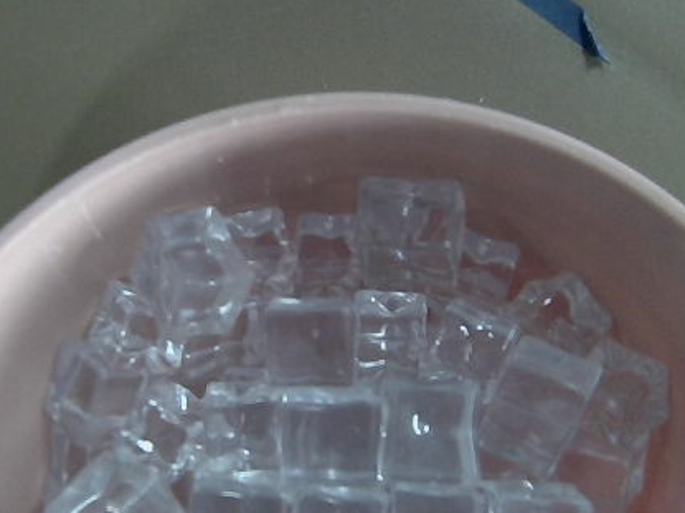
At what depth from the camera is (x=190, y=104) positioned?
24.4 cm

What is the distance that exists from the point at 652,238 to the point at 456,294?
0.161ft

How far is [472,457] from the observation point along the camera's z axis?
0.599 feet

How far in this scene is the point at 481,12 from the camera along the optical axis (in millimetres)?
252

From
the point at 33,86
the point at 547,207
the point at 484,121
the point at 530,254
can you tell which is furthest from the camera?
the point at 33,86

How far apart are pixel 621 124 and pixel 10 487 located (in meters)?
0.213

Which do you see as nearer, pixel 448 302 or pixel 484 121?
pixel 484 121

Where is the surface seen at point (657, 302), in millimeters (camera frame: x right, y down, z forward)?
(70, 10, 176)

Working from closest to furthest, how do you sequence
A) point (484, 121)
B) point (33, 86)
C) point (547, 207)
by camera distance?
point (484, 121) → point (547, 207) → point (33, 86)

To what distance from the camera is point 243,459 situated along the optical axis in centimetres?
18.0

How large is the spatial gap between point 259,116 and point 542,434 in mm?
103

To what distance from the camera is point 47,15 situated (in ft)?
0.787

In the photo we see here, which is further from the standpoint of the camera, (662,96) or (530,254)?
(662,96)

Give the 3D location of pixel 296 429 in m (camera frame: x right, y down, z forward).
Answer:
(-0.011, 0.041, 0.180)

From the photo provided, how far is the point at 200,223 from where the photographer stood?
18.1 centimetres

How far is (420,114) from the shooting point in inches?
5.75

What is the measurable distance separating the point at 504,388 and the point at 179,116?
0.435 feet

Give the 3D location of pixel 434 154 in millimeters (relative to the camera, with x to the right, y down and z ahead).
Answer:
(20, -22, 166)

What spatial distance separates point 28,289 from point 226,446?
0.060 metres

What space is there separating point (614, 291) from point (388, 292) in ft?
0.174

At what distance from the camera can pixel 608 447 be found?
19.1cm

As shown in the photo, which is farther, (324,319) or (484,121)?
(324,319)

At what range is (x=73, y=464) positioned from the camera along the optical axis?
0.189m
